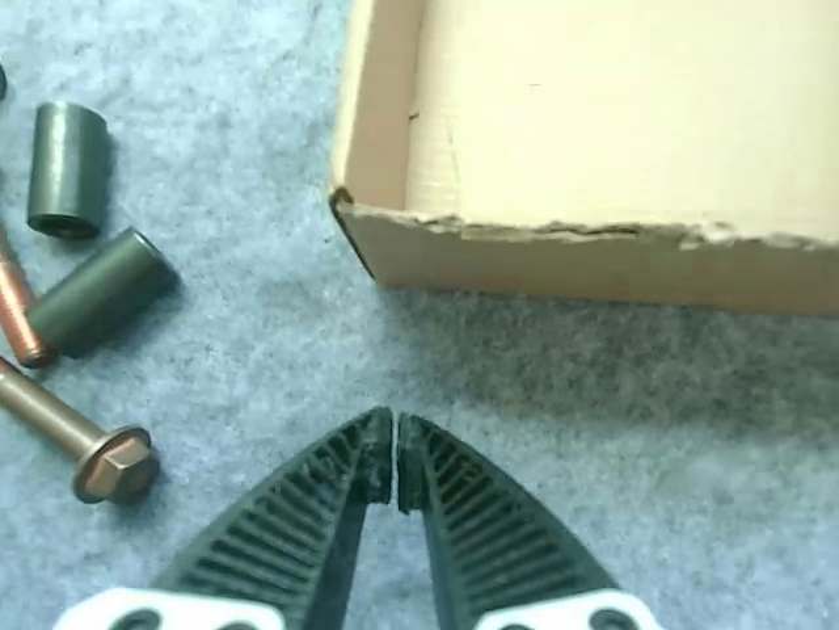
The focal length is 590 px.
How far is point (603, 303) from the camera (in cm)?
15.3
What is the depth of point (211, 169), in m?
0.172
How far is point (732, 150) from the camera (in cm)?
16.0
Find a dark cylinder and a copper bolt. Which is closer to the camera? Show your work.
Dark cylinder: pixel (71, 151), depth: about 16.3 cm
Copper bolt: pixel (118, 469), depth: about 13.6 cm
Comparison: 13.6 < 16.3
Answer: copper bolt
